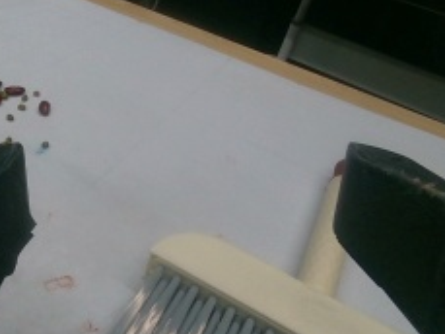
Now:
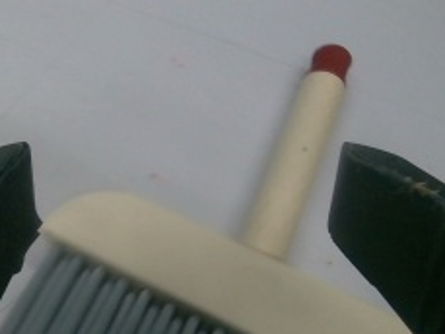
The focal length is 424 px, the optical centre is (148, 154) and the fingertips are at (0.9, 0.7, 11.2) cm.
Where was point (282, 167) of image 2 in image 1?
[320, 241]
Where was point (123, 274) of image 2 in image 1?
[214, 293]
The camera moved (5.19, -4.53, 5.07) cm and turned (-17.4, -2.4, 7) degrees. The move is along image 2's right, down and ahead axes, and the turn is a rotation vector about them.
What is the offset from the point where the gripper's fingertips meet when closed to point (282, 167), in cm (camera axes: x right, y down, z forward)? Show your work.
Same point in image 1: (320, 241)
Lens distortion: small
With the camera's turn undone = (320, 241) rotated by (17.4, 2.4, -7) degrees = (341, 89)
Parallax in y = 89 - 167 = -78 px
Pixels from centre = 89 - 154 = -65 px
Depth = (focal length * move down - pixels from centre * move ahead) / parallax = (424 * (-4.53) - (-65) * 5.07) / (-78) = (-1920.72 - (-329.55)) / (-78) = -1591.17 / (-78) = 20.4 cm
Right of the camera = (x - centre x) * depth / focal length = (282 - 148) * 20.4 / 424 = 6.4 cm
Down from the camera = (y - centre y) * depth / focal length = (167 - 154) * 20.4 / 424 = 0.6 cm
From the fingertips = (right, down, depth) - fingertips = (6.4, 0.6, 20.4) - (0.9, 0.7, 11.2) = (5.5, -0.1, 9.2) cm
Between the fingers? no
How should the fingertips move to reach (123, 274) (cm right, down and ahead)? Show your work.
Same point in image 1: (214, 293)
Lens distortion: small
With the camera's turn undone = (214, 293) rotated by (17.4, 2.4, -7) degrees = (237, 151)
Parallax in y = 151 - 274 = -123 px
Pixels from centre = 151 - 154 = -3 px
Depth = (focal length * move down - pixels from centre * move ahead) / parallax = (424 * (-4.53) - (-3) * 5.07) / (-123) = (-1920.72 - (-15.21)) / (-123) = -1905.51 / (-123) = 15.5 cm
Right of the camera = (x - centre x) * depth / focal length = (123 - 148) * 15.5 / 424 = -0.9 cm
Down from the camera = (y - centre y) * depth / focal length = (274 - 154) * 15.5 / 424 = 4.4 cm
From the fingertips = (right, down, depth) - fingertips = (-0.9, 4.4, 15.5) - (0.9, 0.7, 11.2) = (-1.8, 3.7, 4.3) cm
Between the fingers? no
